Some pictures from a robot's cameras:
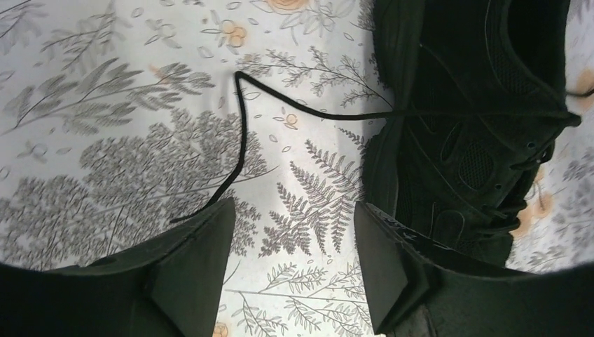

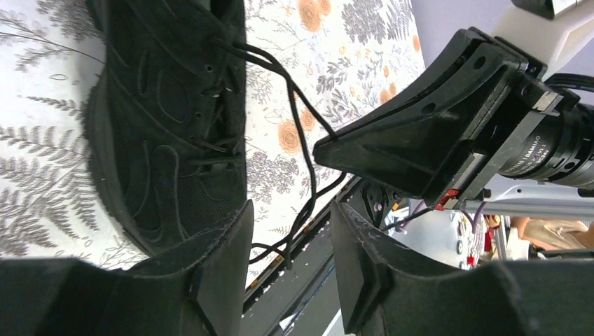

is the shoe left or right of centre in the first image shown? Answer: right
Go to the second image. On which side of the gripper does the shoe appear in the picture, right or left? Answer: left
